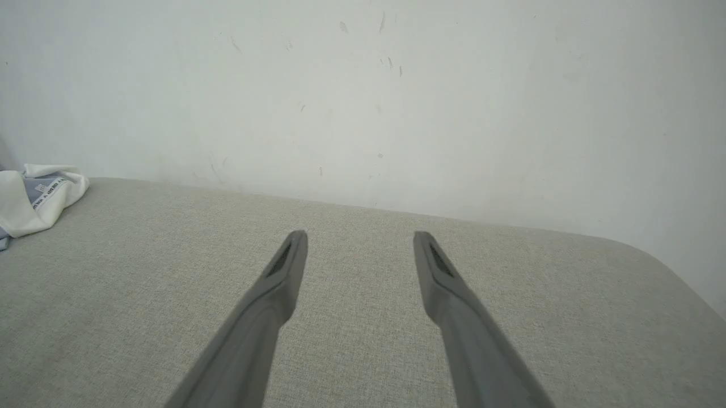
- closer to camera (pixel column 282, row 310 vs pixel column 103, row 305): Pixel column 282, row 310
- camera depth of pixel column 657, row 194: 17.6 in
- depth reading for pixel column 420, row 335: 9.3 in
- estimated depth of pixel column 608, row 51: 14.6 in
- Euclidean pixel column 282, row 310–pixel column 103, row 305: 11.0 in
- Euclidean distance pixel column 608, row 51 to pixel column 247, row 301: 21.4 in
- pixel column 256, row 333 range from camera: 2.7 in
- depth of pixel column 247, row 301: 3.0 in
